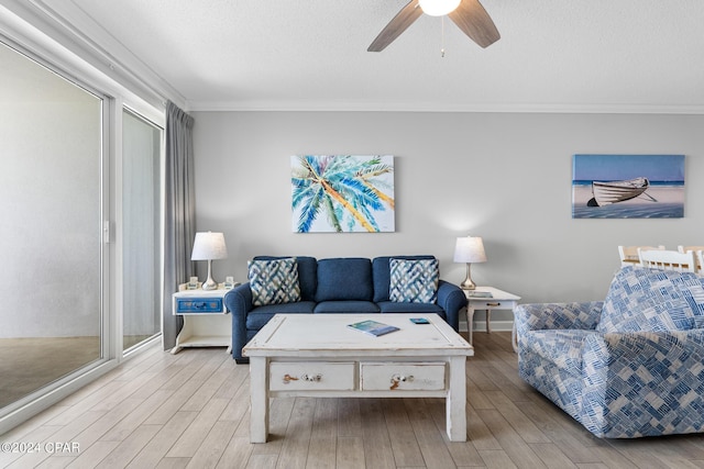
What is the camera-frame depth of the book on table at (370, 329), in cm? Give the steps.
Edges: (348, 325), (399, 329)
Real span parallel to the image plane: about 32.3 cm
Span in the image = sqrt((399 - 348)^2 + (329 - 325)^2) = 51 px
Focal length: about 380 px
Depth = focal length * real span / span in the image = 380 * 32.3 / 51 = 240.7 cm
